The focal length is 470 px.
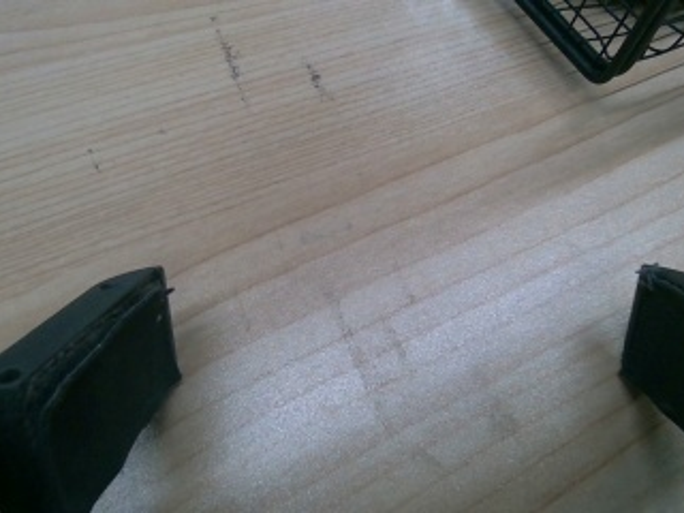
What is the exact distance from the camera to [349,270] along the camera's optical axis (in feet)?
0.35

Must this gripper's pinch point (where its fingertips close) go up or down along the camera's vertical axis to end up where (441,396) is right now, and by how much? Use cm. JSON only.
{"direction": "down", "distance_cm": 2.1}

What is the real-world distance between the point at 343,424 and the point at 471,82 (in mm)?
100

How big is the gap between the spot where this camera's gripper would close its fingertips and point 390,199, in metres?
0.02

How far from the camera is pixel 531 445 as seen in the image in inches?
3.48

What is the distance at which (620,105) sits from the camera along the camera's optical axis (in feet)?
0.42

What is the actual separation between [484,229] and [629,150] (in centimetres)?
4.8

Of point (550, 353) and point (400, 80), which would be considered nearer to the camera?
point (550, 353)

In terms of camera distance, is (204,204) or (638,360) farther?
(204,204)

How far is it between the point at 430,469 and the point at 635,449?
0.04 meters

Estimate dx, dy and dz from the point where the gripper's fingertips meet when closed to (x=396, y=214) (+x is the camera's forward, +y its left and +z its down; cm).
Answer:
(-0.1, -0.2, -1.8)

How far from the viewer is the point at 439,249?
10.8 centimetres

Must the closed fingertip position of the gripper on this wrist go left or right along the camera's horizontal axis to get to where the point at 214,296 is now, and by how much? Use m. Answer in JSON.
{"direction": "left", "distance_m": 0.040}

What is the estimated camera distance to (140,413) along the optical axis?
0.07m

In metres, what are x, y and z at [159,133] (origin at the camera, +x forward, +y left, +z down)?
(0.126, 0.049, -0.033)

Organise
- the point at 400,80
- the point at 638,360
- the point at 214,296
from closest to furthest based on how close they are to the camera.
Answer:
the point at 638,360
the point at 214,296
the point at 400,80

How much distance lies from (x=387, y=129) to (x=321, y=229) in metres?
0.04

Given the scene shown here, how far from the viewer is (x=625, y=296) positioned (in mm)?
102

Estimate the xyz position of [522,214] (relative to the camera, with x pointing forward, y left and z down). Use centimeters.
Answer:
(11.2, -4.4, -1.0)

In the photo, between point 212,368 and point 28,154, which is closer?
point 212,368

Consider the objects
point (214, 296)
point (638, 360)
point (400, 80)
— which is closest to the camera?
point (638, 360)

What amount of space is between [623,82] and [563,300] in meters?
0.07

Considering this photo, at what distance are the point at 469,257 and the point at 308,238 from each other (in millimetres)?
38

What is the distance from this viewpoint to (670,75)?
0.432 ft

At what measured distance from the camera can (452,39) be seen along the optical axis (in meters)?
0.14

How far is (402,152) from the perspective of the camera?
0.398 feet

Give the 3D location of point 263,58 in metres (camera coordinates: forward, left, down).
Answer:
(0.138, 0.023, -0.059)
